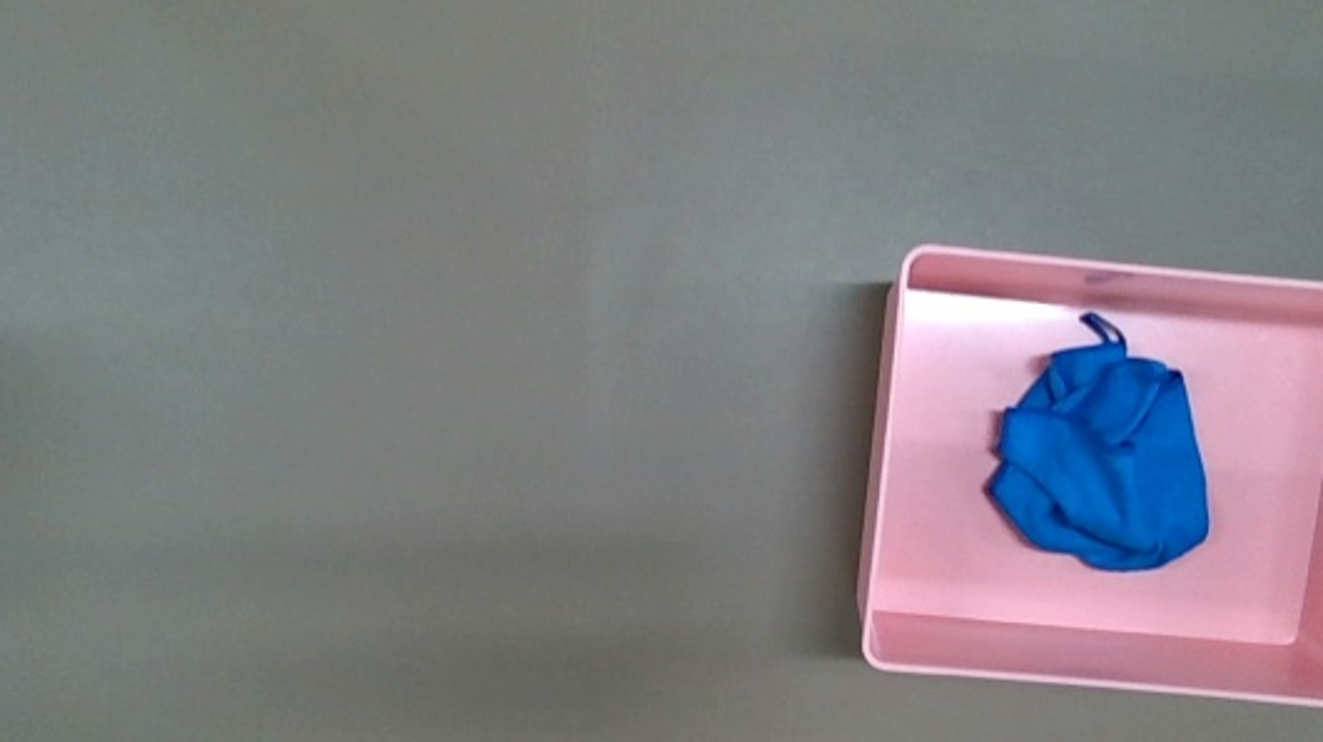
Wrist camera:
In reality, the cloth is 14.4 cm wide.
